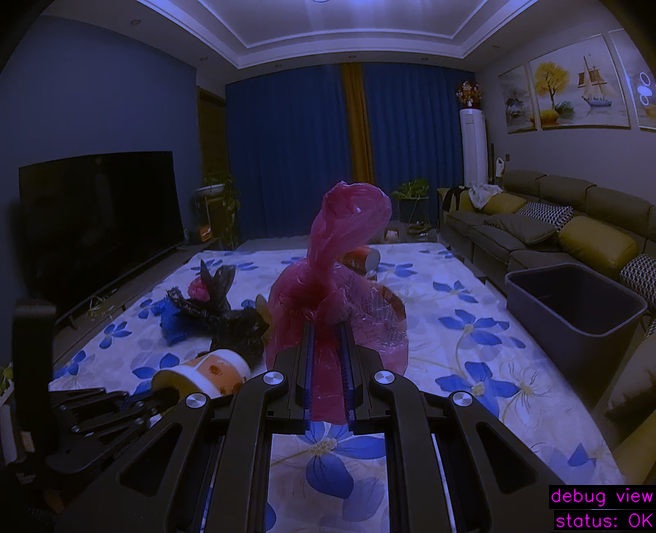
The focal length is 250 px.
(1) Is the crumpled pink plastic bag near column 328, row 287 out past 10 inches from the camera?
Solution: no
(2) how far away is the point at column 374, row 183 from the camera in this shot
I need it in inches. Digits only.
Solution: 129.4
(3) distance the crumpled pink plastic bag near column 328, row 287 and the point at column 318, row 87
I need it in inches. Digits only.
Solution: 145.9
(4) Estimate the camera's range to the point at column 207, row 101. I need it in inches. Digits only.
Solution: 102.1
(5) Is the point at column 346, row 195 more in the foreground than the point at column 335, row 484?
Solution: yes
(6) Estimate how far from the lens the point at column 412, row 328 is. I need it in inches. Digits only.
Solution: 14.0
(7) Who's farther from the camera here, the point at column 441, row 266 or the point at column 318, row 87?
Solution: point at column 318, row 87
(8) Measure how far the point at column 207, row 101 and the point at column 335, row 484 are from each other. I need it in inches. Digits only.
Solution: 149.4
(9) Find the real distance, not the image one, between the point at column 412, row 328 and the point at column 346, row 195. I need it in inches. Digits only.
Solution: 11.8
